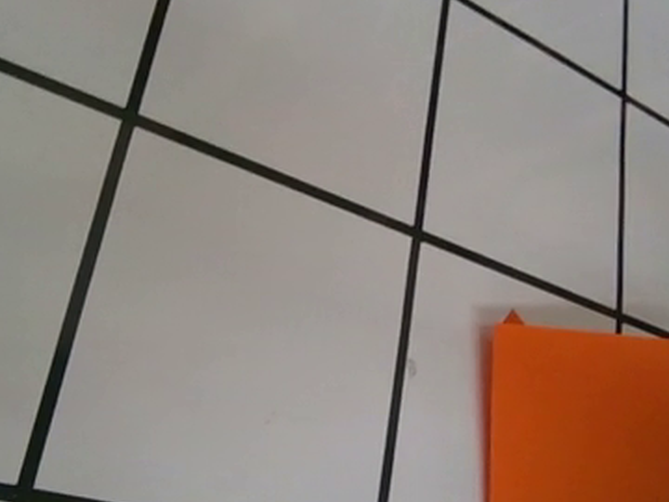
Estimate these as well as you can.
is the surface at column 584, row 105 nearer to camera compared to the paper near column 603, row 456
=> No
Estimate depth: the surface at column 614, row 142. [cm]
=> About 31.3 centimeters from the camera.
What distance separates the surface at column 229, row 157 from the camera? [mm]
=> Around 213 millimeters.
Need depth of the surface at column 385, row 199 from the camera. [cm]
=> 24.0 centimeters from the camera.
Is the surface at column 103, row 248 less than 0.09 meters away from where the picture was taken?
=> No
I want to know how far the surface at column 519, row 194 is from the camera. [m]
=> Roughly 0.275 meters.
